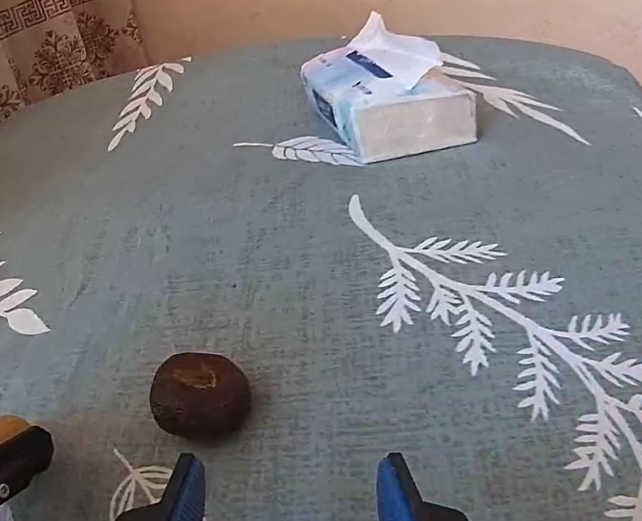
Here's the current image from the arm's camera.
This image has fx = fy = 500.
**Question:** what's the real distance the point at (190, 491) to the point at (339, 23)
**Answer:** That's roughly 1117 millimeters.

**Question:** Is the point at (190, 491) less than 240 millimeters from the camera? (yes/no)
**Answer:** Yes

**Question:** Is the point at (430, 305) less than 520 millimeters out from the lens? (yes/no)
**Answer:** Yes

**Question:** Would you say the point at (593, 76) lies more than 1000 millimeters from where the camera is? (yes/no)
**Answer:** No

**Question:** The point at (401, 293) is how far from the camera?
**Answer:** The camera is 238 millimeters from the point at (401, 293).

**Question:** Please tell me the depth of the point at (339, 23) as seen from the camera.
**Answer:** It's 1044 millimeters away.

